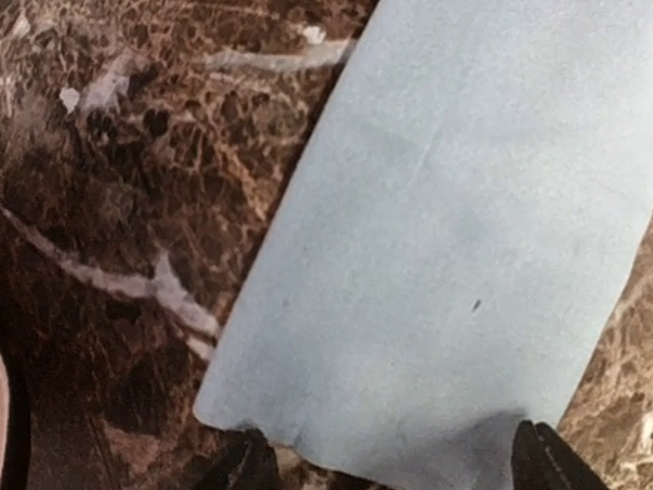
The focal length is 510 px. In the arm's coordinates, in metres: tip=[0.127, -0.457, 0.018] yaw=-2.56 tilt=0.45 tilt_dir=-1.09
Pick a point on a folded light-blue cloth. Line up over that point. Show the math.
Folded light-blue cloth: pixel (472, 180)
Where the gripper would land: (396, 443)
Gap right in the picture: about 0.015 m
Gap up in the picture: about 0.054 m
Picture right, in the arm's axes = (cos(yaw), sin(yaw)) = (cos(-2.56), sin(-2.56)) = (-0.836, -0.549)
Picture up, in the arm's axes = (-sin(yaw), cos(yaw)) = (0.549, -0.836)
Move = gap right * picture right + gap up * picture up = 0.015 * (-0.836, -0.549) + 0.054 * (0.549, -0.836) = (0.017, -0.053) m
New position = tip + move = (0.127, -0.457) + (0.017, -0.053) = (0.144, -0.510) m
Length of the move = sqrt(0.017^2 + (-0.053)^2) = 0.056 m
Lined up to begin with (within 0.02 m)? 0.056 >= 0.02, so no
